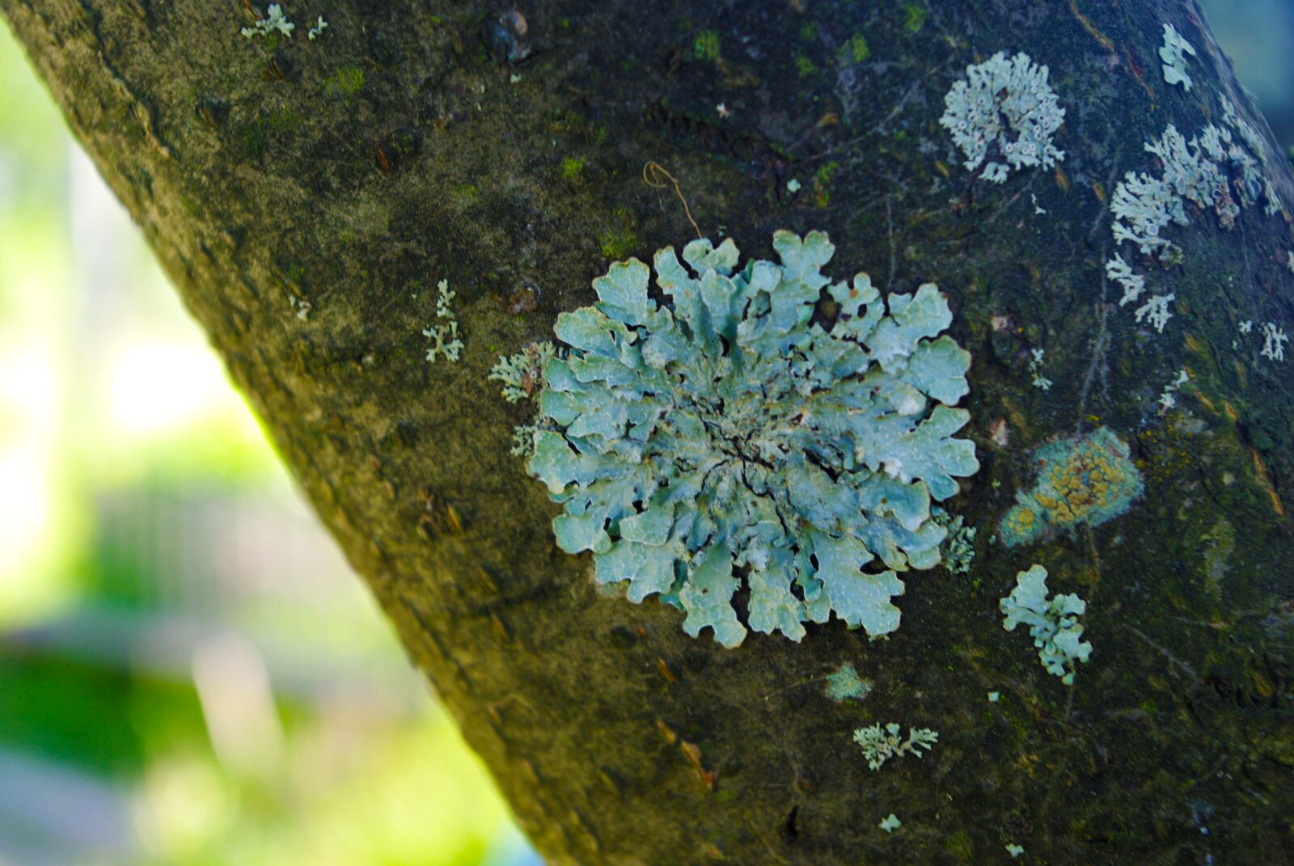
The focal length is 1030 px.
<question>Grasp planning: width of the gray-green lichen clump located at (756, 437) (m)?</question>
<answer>0.058 metres</answer>
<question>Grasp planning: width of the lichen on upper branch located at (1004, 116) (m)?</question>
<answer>0.015 metres</answer>
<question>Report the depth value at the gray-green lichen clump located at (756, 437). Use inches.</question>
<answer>5.7 inches</answer>
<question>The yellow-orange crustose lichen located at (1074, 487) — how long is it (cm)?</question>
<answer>2.1 centimetres</answer>
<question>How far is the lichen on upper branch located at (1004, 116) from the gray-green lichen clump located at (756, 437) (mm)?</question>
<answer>55 millimetres</answer>
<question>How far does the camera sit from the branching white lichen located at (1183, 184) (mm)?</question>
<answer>146 millimetres</answer>
